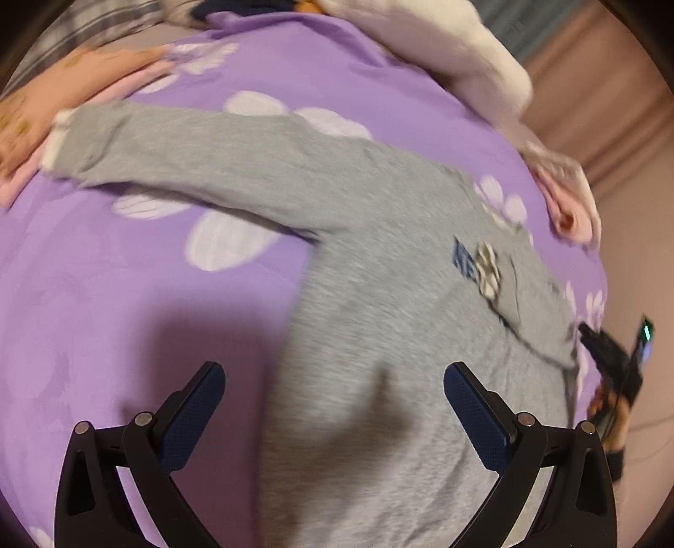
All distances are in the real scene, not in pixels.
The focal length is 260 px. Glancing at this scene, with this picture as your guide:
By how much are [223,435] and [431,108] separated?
0.514 metres

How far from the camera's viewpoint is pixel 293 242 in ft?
0.568

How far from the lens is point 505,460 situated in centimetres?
5.3

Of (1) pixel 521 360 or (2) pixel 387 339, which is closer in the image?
(2) pixel 387 339

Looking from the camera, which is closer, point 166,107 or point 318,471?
point 318,471

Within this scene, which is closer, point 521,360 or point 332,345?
point 332,345

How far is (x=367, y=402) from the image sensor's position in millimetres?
143

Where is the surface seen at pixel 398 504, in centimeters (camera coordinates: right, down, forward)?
(3.9, 13.5, 11.9)

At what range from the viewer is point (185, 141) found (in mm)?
169

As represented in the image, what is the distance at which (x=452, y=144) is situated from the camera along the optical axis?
14.23 inches

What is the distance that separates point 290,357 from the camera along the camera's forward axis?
138mm

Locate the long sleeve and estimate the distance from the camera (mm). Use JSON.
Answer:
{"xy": [176, 146], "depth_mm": 163}

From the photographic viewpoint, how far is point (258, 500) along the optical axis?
0.098 metres

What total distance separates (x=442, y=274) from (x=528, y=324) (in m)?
0.167

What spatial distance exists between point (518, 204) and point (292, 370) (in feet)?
1.625

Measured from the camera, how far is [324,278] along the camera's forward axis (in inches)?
6.49

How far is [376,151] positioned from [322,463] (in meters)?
0.284

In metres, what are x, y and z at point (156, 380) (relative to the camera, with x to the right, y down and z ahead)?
(-0.092, 0.047, 0.105)
